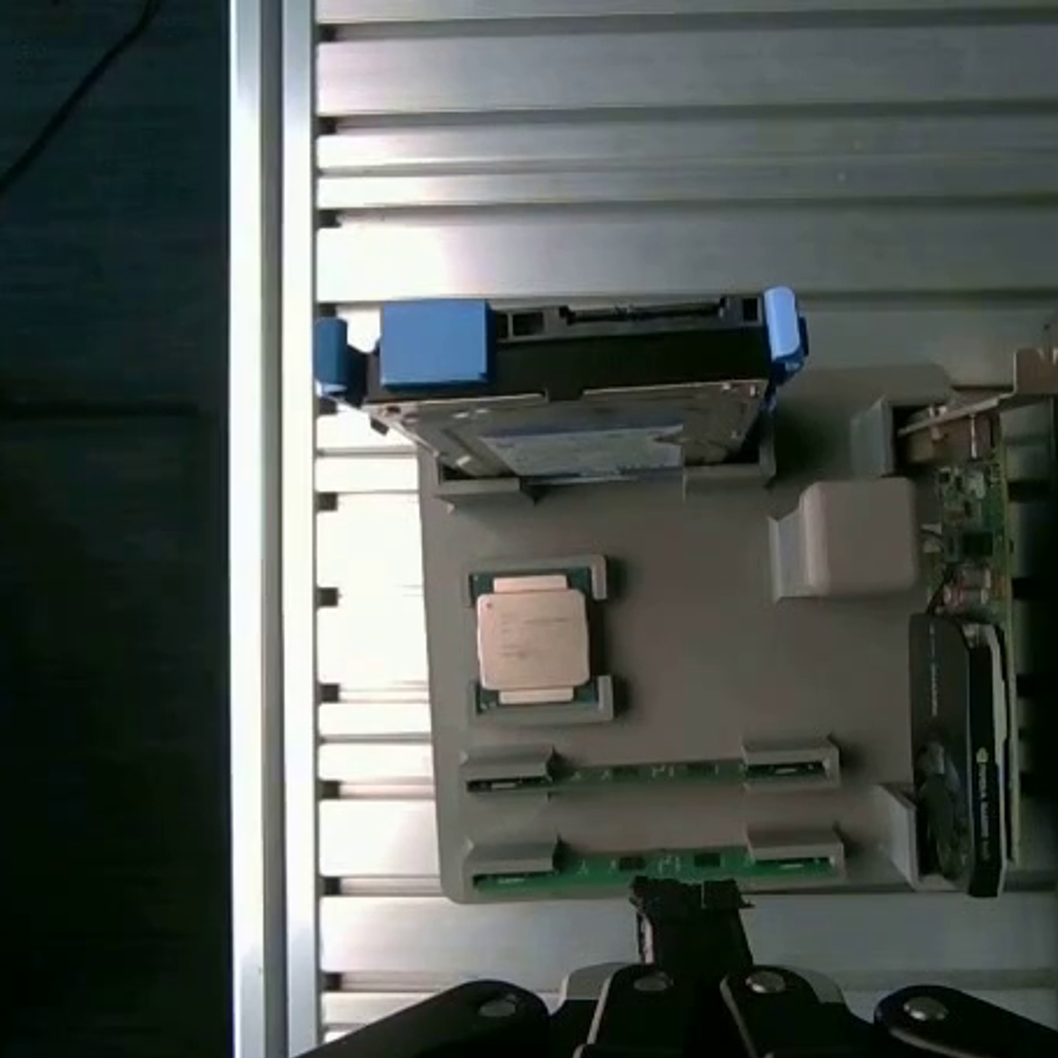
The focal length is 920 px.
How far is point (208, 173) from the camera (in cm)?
127.4
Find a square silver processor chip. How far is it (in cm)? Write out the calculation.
Pixel: (534, 630)
Opposite edges: (478, 649), (587, 643)
Size in the image = √((587 − 478)² + (649 − 643)²) = 109 px
Actual size ≈ 4.3 cm
Distance from the camera = focal length × actual size / size in the image = 920 × 4.3 / 109 = 36.3 cm
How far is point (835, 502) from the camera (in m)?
0.233
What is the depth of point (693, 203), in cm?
38.5
